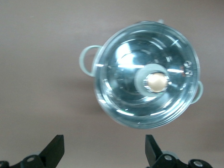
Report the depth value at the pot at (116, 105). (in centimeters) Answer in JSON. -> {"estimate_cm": 35.3}
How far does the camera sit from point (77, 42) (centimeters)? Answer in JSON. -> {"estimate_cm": 41.7}
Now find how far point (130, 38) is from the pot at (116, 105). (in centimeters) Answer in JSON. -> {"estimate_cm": 16.8}
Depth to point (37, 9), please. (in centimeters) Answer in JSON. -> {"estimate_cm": 39.4}
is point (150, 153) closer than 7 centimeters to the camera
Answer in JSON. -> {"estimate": false}
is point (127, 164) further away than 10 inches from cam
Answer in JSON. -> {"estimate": true}
